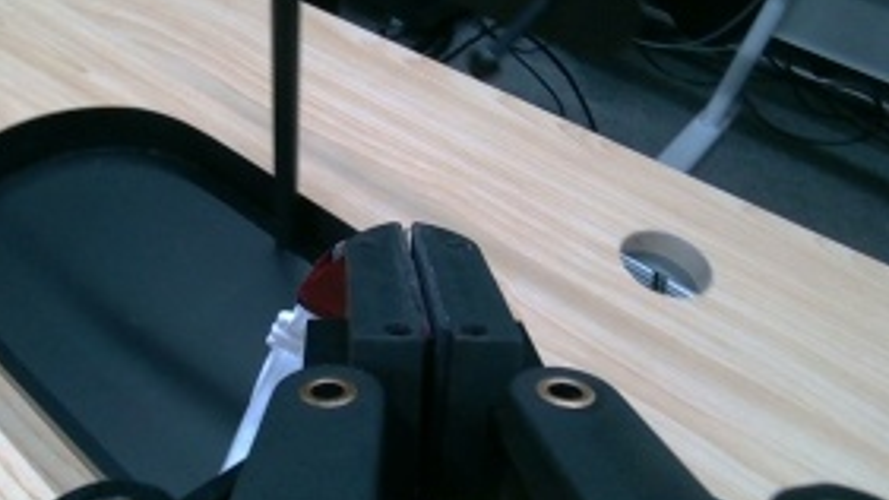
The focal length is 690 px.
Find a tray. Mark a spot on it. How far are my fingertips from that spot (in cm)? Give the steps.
Where the fingertips would meet: pixel (404, 299), depth ~ 11.2 cm
Tray: pixel (77, 261), depth ~ 34.6 cm
Forward = object depth - fingertip depth = 34.6 - 11.2 = 23.4 cm
Right of the fingertips ~ -14.6 cm
Down from the fingertips ~ -0.5 cm
Straight-line distance = sqrt(forward**2 + right**2 + down**2) = sqrt(23.4**2 + (-14.6)**2 + (-0.5)**2) = 27.6 cm
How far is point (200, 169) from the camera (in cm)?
39.1
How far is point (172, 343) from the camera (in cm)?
31.6
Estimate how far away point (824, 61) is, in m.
1.745
